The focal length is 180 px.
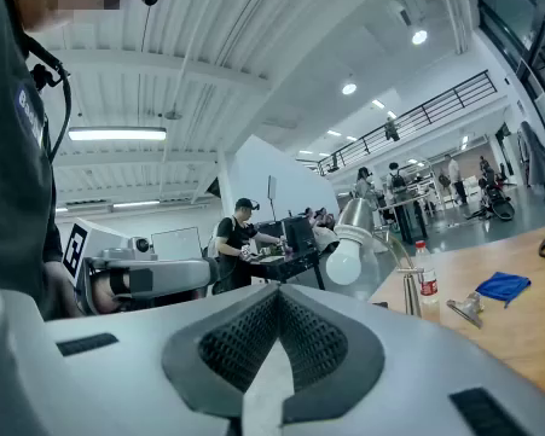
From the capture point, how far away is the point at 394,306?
583mm

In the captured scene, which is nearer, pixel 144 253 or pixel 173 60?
pixel 144 253

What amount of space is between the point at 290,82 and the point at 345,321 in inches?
87.01

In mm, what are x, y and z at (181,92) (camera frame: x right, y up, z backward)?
(-1049, 1391, -1673)

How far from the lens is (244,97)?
2034mm

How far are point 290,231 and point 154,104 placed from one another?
3.103 m

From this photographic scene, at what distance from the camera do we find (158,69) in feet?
3.763

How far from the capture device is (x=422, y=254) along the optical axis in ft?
1.685

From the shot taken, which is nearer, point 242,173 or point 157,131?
point 157,131

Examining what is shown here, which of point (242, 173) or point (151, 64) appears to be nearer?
point (151, 64)

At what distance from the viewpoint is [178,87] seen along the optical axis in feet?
4.505

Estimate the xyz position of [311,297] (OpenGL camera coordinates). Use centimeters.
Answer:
(2.1, -4.4, -9.6)

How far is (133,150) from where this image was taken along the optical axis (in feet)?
8.240

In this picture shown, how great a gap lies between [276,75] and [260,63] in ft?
0.719

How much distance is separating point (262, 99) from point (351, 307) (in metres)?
2.364

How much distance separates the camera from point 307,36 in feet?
3.973

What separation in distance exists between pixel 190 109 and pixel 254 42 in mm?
1167

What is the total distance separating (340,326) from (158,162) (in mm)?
3558

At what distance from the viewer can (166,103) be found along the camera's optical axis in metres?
1.750

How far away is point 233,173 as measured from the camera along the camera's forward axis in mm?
3126

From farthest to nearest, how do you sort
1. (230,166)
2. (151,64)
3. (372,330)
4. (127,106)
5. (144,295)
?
(230,166)
(127,106)
(151,64)
(144,295)
(372,330)

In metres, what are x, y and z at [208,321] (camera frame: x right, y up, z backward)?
(-0.027, -0.044, -0.070)

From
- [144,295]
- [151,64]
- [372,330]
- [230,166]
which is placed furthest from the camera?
[230,166]
